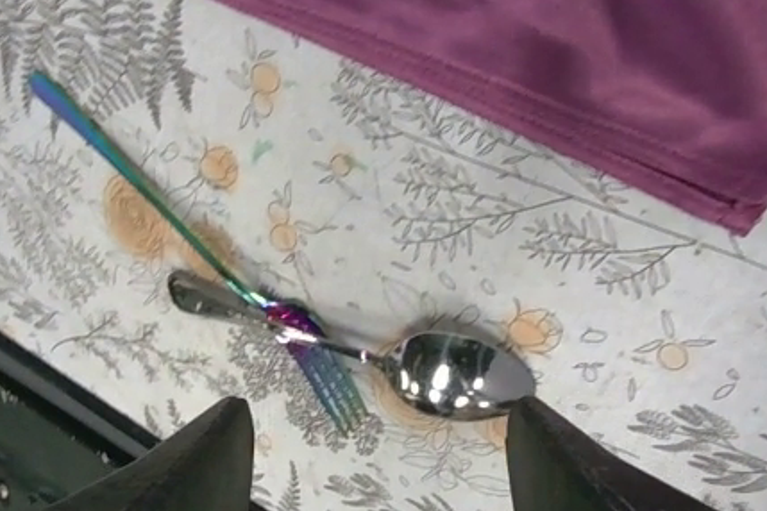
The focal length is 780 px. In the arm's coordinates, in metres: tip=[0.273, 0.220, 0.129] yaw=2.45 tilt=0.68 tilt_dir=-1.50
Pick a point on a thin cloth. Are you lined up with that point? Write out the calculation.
Thin cloth: pixel (630, 9)
Going straight down, the gripper lands at: (572, 235)
Offset right in the picture ~ 0.011 m
Offset up in the picture ~ 0.068 m
Picture right, in the arm's axes = (cos(yaw), sin(yaw)) = (cos(2.45), sin(2.45)) = (-0.770, 0.638)
Picture up, in the arm's axes = (-sin(yaw), cos(yaw)) = (-0.638, -0.770)
Move = offset right * picture right + offset up * picture up = 0.011 * (-0.770, 0.638) + 0.068 * (-0.638, -0.770) = (-0.052, -0.045) m
Target = tip + move = (0.273, 0.220) + (-0.052, -0.045) = (0.221, 0.175) m
Distance to move = sqrt((-0.052)**2 + (-0.045)**2) = 0.069 m
Lined up (within 0.02 m)? 0.069 >= 0.02, so no
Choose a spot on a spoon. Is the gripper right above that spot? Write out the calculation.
Spoon: pixel (462, 379)
Going straight down, the gripper lands at: (572, 235)
Offset right in the picture ~ -0.034 m
Offset up in the picture ~ -0.058 m
Picture right, in the arm's axes = (cos(yaw), sin(yaw)) = (cos(2.45), sin(2.45)) = (-0.770, 0.638)
Picture up, in the arm's axes = (-sin(yaw), cos(yaw)) = (-0.638, -0.770)
Move = offset right * picture right + offset up * picture up = -0.034 * (-0.770, 0.638) + (-0.058) * (-0.638, -0.770) = (0.063, 0.023) m
Target = tip + move = (0.273, 0.220) + (0.063, 0.023) = (0.336, 0.243) m
Distance to move = sqrt(0.063**2 + 0.023**2) = 0.067 m
Lined up (within 0.02 m)? 0.067 >= 0.02, so no
